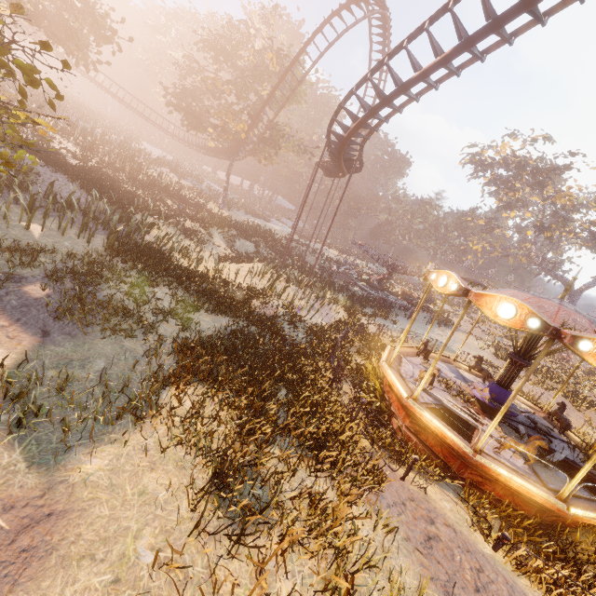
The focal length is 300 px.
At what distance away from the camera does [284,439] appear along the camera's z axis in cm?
604

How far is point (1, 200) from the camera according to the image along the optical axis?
10297 mm

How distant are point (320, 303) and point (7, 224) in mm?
14291

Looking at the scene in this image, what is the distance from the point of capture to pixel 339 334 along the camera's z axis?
15492 millimetres

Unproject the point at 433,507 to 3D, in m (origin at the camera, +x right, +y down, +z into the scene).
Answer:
(2.98, 4.59, 6.54)

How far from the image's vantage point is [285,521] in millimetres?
4152

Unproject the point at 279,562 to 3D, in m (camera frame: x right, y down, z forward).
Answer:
(-0.23, 3.34, 3.76)

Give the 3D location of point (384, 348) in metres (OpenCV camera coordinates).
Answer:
(4.62, 2.72, 15.99)

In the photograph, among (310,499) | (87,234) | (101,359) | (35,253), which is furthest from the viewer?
(87,234)

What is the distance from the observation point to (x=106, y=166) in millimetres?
24062

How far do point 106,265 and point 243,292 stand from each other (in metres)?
5.73

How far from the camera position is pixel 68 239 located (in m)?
10.2

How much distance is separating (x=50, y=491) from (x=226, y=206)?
39.7 meters

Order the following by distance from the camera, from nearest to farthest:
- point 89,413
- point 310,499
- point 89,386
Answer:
point 89,413, point 310,499, point 89,386

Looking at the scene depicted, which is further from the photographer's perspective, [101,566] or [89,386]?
[89,386]

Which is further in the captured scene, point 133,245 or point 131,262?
point 133,245

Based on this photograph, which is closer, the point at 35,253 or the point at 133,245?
the point at 35,253

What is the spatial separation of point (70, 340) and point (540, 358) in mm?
10111

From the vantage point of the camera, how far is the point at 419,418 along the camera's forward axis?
8.55m

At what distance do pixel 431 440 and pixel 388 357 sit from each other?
348cm

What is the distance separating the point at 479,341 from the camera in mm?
27016

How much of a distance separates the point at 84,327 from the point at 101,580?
486 cm

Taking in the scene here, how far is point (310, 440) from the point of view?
6.25 m
